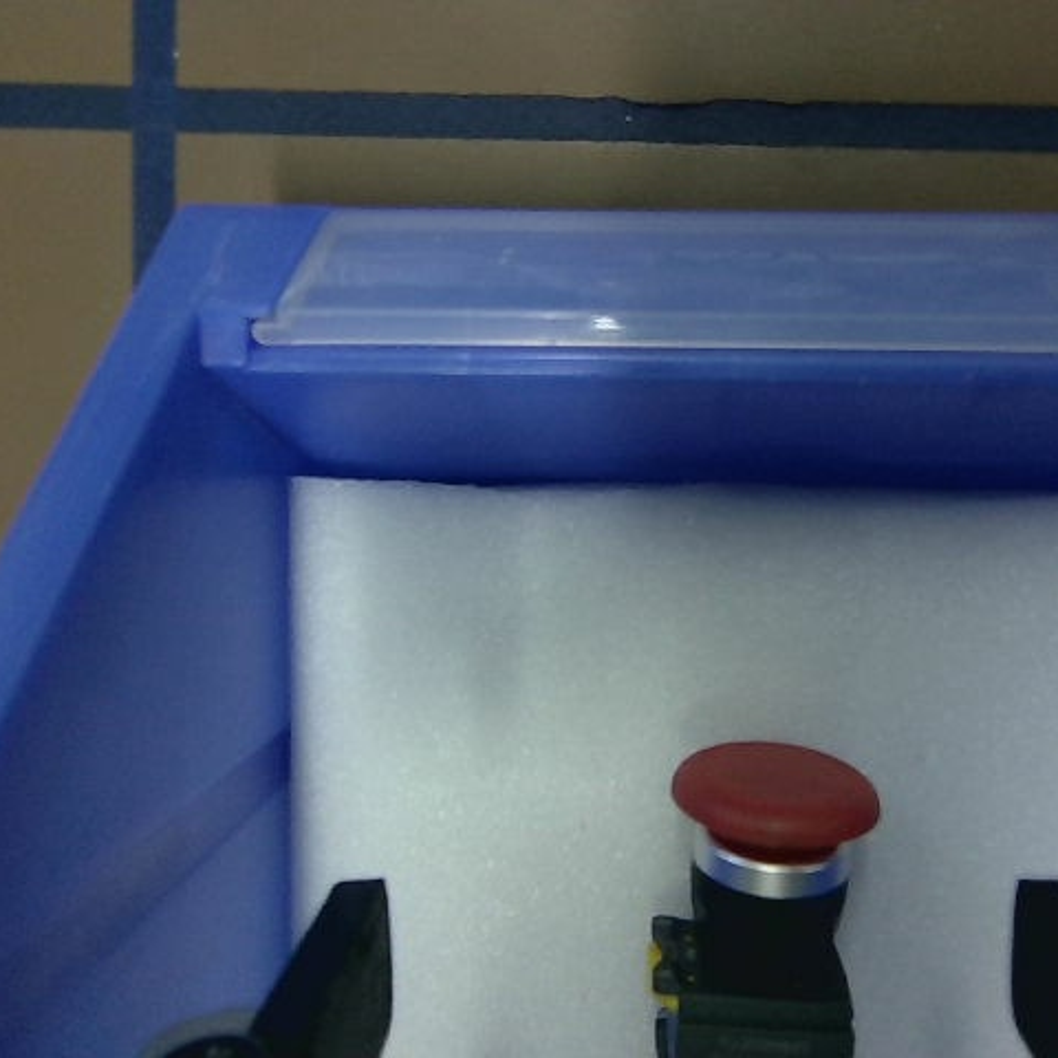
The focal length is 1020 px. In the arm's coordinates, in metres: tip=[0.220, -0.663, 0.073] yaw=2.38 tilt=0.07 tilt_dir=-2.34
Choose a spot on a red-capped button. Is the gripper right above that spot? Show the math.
Red-capped button: pixel (781, 803)
Where the gripper would land: (701, 845)
Gap right in the image ≈ 0.014 m
Gap up in the image ≈ 0.009 m
Image right, in the arm's axes = (cos(yaw), sin(yaw)) = (cos(2.38), sin(2.38)) = (-0.724, 0.690)
Image up, in the arm's axes = (-sin(yaw), cos(yaw)) = (-0.690, -0.724)
Move = gap right × image right + gap up × image up = 0.014 × (-0.724, 0.690) + 0.009 × (-0.690, -0.724) = (-0.016, 0.003) m
Goal = tip + move = (0.220, -0.663) + (-0.016, 0.003) = (0.204, -0.660) m
Distance to move = √((-0.016)² + 0.003²) = 0.016 m
Lined up (within 0.02 m)? 0.016 < 0.02, so yes
